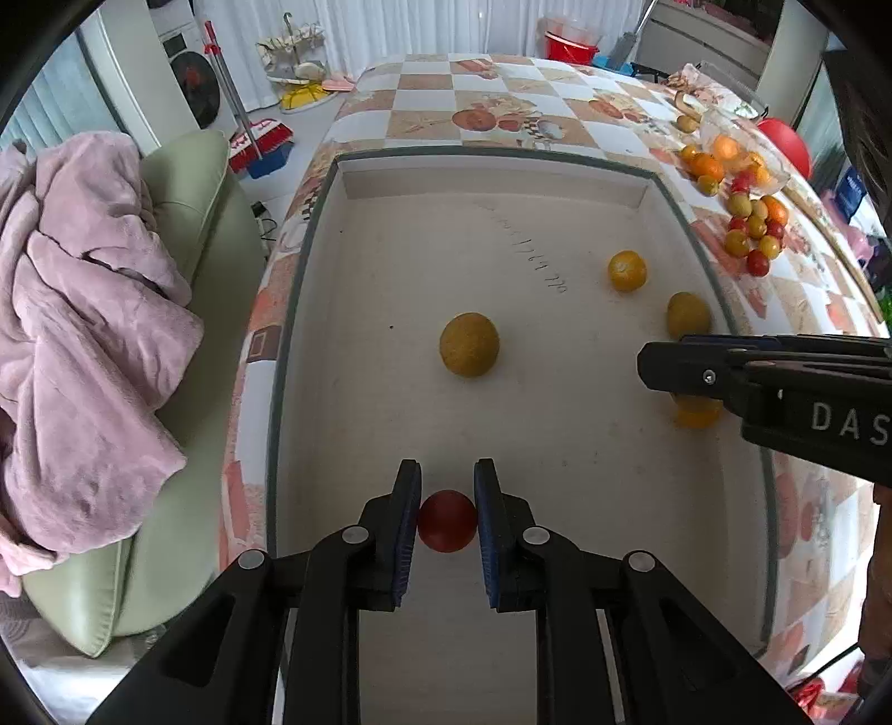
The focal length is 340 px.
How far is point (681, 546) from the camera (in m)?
0.12
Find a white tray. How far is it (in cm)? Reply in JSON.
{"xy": [585, 184], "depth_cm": 18.8}
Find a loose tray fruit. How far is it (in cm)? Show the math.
Position in the image: (469, 344)
Edges: (469, 312), (469, 377)
Apparent size = 377 - 312 = 65 px
True size ≈ 2.7 cm
Distance = focal length * true size / apparent size = 340 * 2.7 / 65 = 14.1 cm
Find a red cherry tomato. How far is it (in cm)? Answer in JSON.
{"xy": [446, 527], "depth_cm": 10.3}
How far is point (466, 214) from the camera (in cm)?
18.8
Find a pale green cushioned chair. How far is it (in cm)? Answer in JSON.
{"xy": [184, 184], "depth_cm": 40.3}
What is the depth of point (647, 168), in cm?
22.8
